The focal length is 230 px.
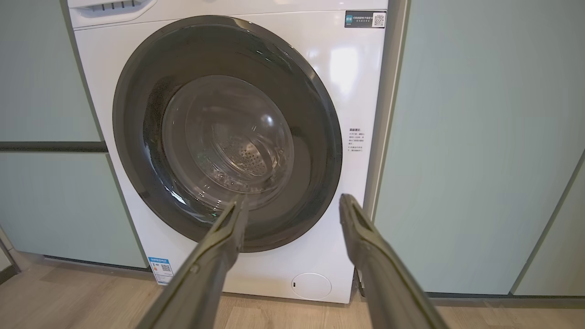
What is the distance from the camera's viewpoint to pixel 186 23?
39.4cm

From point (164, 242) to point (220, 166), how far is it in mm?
293

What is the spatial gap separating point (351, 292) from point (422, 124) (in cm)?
53.8

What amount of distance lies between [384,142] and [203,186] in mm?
433

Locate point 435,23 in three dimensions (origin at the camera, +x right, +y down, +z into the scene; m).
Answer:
(0.255, -0.247, 0.385)

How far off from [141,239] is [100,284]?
0.318 meters

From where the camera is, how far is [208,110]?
485 mm

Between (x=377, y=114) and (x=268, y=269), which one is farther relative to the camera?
(x=268, y=269)

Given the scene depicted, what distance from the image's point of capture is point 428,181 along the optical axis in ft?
1.618

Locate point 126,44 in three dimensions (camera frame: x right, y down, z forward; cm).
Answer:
(-32.8, -23.7, 43.5)

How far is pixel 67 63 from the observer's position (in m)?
0.464

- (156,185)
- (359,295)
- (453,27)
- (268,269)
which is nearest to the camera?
(453,27)

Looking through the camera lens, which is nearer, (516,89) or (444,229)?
(516,89)

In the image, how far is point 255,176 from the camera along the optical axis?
0.535 m

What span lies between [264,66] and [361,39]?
0.180 m

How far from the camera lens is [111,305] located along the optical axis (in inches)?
26.35

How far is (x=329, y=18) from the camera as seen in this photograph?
39.1cm

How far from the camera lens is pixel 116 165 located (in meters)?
0.542

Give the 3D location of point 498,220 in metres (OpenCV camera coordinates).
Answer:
(0.496, 0.135, 0.517)

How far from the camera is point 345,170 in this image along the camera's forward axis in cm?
48.5

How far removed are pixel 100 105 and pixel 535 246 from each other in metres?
1.102

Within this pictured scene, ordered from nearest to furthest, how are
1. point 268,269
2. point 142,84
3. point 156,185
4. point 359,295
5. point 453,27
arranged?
1. point 453,27
2. point 142,84
3. point 156,185
4. point 268,269
5. point 359,295
